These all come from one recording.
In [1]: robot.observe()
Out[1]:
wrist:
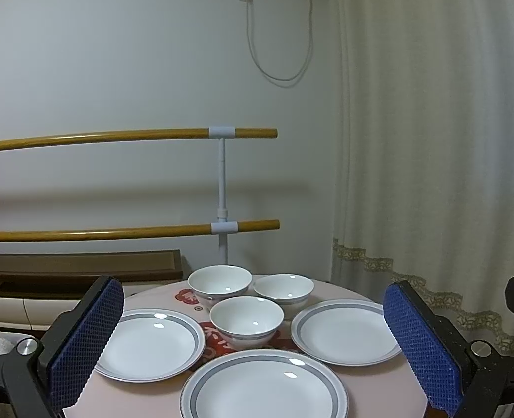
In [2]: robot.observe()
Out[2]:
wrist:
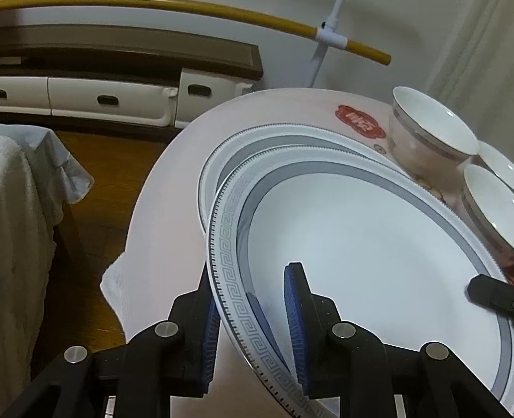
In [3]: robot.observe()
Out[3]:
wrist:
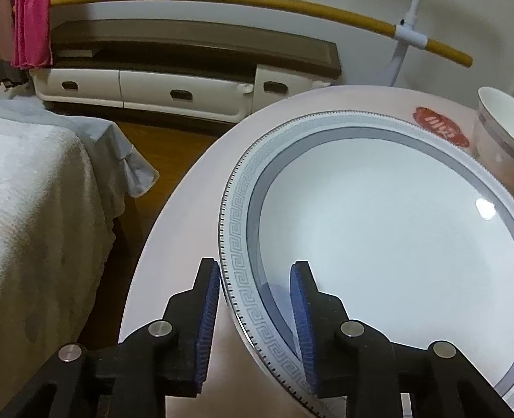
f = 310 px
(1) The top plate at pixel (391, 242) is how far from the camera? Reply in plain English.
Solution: Its depth is about 0.17 m.
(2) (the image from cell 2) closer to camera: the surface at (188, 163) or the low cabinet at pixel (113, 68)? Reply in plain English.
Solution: the surface at (188, 163)
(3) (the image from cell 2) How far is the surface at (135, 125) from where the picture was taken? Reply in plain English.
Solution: The surface at (135, 125) sits about 1.23 m away.
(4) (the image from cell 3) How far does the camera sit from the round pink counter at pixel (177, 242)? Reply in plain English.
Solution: Roughly 0.17 m from the viewpoint.
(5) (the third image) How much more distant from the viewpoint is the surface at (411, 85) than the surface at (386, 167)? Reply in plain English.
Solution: The gap is 1.06 m.
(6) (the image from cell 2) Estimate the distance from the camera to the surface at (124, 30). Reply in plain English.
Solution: It's roughly 1.14 m from the lens.
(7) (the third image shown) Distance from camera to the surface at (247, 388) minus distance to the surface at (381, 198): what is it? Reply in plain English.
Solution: Just about -0.06 m.
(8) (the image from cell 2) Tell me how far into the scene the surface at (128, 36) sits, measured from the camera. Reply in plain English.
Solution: Approximately 1.11 m.
